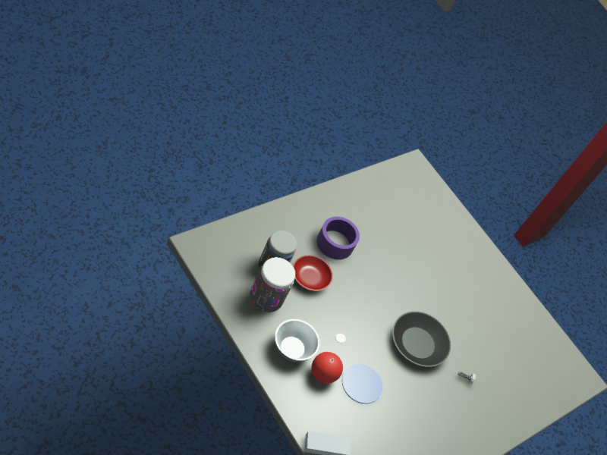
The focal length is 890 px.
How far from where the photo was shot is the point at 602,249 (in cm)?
360.6

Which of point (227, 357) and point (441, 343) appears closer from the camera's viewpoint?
point (441, 343)

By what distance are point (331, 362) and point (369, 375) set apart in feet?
0.410

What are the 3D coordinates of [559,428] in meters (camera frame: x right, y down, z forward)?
(0.877, 0.688, 3.036)

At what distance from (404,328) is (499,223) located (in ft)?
5.176

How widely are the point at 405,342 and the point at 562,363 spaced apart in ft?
1.344

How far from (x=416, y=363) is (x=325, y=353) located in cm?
22.8

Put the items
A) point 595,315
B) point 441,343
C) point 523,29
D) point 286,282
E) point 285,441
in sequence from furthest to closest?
point 523,29, point 595,315, point 285,441, point 441,343, point 286,282

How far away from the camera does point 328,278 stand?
2078mm

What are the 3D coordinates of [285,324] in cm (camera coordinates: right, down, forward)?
(-3.9, 21.2, 194.5)

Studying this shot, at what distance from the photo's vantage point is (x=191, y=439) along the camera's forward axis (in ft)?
8.653

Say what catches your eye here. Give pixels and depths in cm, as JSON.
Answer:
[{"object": "bowl", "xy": [297, 340], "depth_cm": 196.5}, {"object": "coaster", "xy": [362, 384], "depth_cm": 194.9}]

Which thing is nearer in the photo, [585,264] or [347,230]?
[347,230]

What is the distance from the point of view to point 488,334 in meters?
2.133

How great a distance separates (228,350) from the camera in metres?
2.846

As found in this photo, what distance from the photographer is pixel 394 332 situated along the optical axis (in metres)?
2.029

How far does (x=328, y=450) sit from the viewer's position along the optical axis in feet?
5.955

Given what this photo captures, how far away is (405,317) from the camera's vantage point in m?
2.068
